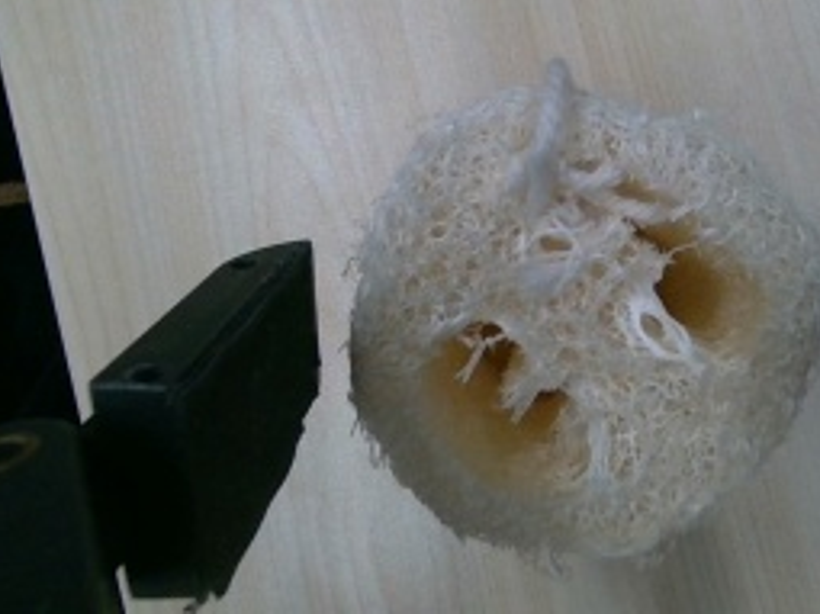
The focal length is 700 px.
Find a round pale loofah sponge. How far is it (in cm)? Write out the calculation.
Position in the image: (593, 294)
Endpoints: (367, 237), (789, 418)
Apparent span = √((789 − 367)² + (418 − 237)²) = 459 px
Real span ≈ 6.0 cm
Distance = focal length × real span / apparent span = 700 × 6.0 / 459 = 9.2 cm
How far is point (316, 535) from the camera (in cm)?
17.1
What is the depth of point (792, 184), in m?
0.160
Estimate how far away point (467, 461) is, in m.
0.090
